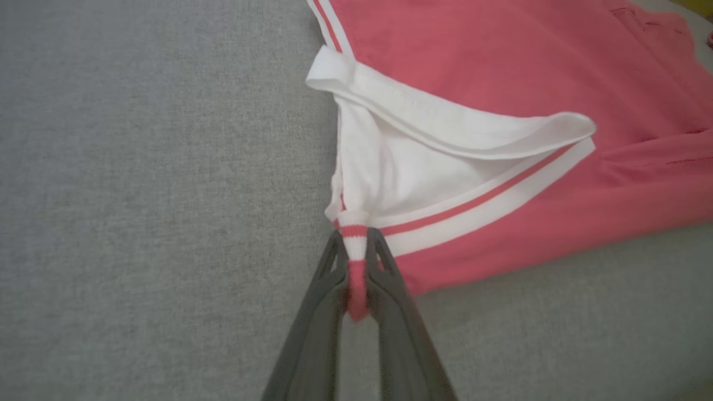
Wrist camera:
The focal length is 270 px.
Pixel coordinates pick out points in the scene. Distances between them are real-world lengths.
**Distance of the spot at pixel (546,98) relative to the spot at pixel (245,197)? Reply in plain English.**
Roughly 19.5 centimeters.

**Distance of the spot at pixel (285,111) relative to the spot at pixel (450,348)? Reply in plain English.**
Roughly 14.5 centimeters.

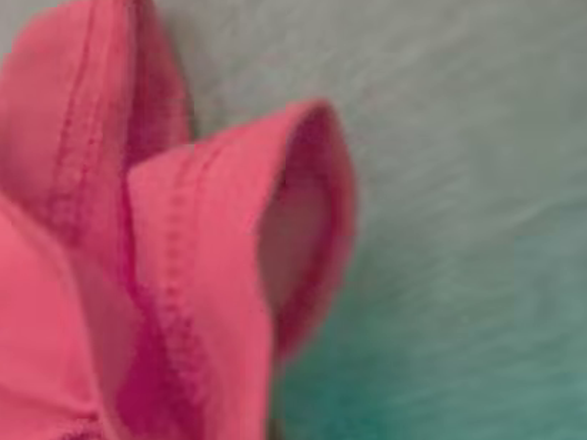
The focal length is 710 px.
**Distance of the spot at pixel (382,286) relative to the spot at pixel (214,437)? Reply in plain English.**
Roughly 3.5 centimeters.

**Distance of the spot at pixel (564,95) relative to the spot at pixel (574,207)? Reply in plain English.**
Roughly 1.6 centimeters.

